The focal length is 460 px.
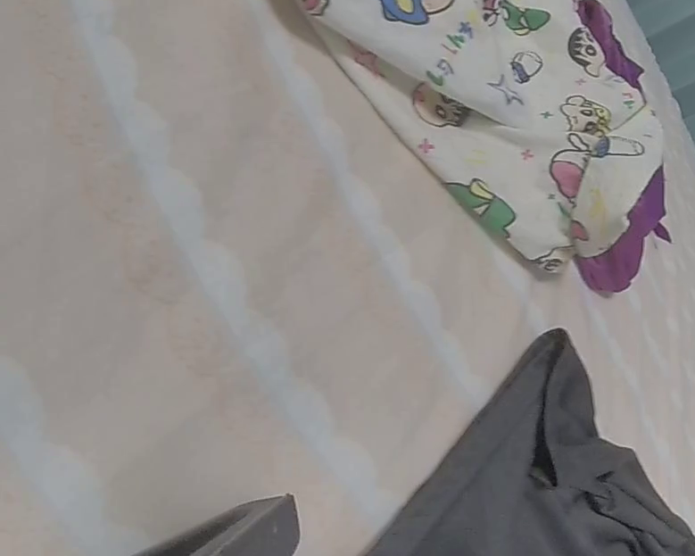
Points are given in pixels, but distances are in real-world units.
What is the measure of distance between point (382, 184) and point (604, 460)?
200mm

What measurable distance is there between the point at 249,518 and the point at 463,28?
256 millimetres

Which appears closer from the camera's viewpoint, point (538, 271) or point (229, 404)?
point (229, 404)

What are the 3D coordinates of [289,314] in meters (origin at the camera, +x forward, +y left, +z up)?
(0.179, 0.022, -0.014)

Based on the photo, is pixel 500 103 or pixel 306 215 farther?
pixel 500 103

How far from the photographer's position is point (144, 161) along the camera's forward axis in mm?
162

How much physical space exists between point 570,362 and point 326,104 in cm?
19.7

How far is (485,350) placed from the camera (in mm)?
234

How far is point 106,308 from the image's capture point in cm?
14.3

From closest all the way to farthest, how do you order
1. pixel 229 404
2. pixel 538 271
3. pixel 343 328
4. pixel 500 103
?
pixel 229 404, pixel 343 328, pixel 500 103, pixel 538 271

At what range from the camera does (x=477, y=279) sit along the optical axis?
0.807 feet

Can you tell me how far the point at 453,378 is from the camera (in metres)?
0.215

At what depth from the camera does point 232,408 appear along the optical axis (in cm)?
15.7

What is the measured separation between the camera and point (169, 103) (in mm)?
172

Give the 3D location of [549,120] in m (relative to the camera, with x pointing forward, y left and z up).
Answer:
(0.272, -0.126, 0.105)

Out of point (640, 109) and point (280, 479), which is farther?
point (640, 109)

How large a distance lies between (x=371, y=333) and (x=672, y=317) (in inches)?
16.34

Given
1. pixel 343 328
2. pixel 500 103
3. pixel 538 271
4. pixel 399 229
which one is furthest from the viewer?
pixel 538 271

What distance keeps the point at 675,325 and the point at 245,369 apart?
475 millimetres

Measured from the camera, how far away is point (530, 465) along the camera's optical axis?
0.212 m

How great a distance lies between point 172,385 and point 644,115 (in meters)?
0.316

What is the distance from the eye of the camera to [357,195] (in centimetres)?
21.4

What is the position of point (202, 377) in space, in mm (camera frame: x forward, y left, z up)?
(154, 48, -32)
